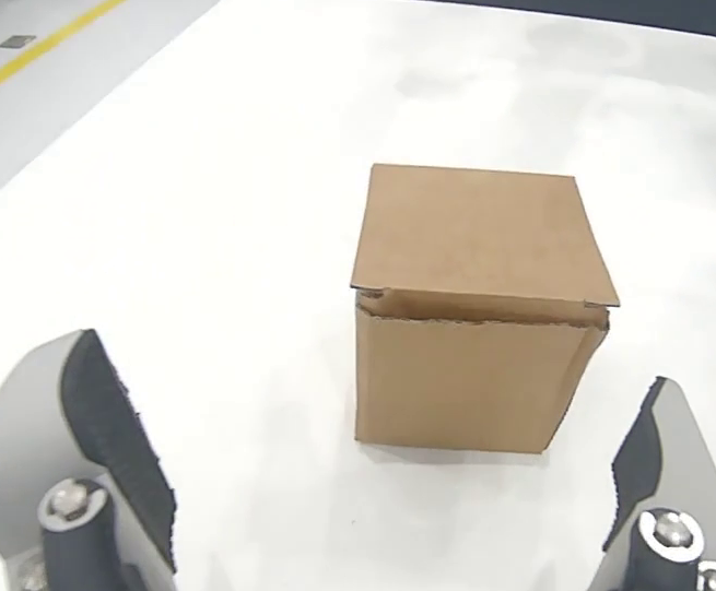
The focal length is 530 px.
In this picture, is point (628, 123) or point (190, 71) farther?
point (190, 71)

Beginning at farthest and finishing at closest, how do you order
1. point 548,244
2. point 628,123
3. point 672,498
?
point 628,123
point 548,244
point 672,498

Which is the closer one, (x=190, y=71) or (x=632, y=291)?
(x=632, y=291)

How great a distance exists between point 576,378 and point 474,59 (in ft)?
1.273

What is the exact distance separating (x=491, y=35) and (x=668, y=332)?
1.220ft

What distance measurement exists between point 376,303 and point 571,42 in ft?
1.521

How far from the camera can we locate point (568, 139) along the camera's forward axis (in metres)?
0.385

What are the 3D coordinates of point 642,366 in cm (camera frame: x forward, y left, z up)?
(24.0, -13.5, -3.3)

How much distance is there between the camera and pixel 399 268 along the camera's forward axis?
165mm

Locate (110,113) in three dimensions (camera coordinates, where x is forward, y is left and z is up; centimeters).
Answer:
(42.3, 19.2, 14.1)

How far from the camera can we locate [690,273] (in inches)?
11.19

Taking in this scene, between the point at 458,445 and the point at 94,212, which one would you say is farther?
the point at 94,212

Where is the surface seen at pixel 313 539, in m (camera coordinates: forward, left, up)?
(0.188, 0.017, -0.091)

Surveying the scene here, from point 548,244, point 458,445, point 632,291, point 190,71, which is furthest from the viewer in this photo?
point 190,71

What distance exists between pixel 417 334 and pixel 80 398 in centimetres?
10.4

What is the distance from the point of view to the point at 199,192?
0.348 metres

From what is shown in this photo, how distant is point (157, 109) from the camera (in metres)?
0.425

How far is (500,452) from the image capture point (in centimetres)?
21.1

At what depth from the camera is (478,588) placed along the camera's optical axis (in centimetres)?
17.3

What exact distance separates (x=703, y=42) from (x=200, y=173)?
0.496 meters

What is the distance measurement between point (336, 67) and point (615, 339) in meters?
0.341

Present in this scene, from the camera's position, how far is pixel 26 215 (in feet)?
1.100

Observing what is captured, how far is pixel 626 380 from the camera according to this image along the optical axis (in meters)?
0.235
